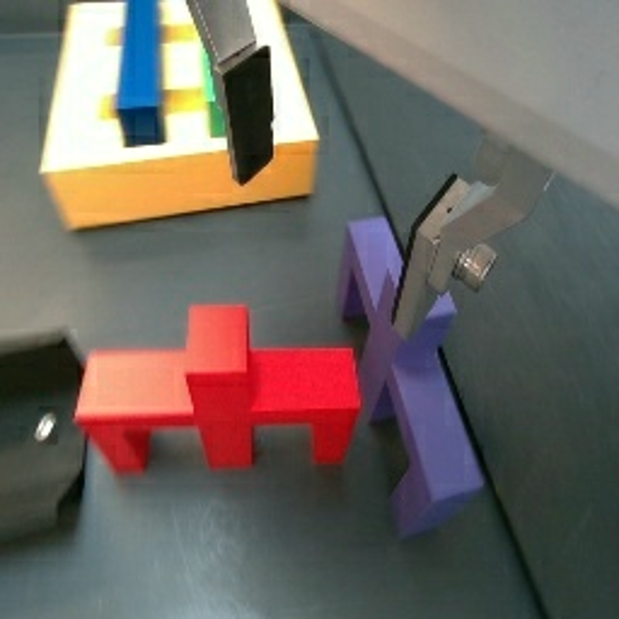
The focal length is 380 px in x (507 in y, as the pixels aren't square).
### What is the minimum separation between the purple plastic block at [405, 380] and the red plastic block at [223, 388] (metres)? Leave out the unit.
0.021

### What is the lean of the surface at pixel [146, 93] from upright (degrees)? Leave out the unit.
90

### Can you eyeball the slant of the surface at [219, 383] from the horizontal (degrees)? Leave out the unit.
89

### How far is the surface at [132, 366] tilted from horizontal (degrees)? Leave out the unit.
1

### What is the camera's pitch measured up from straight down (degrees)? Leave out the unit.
37

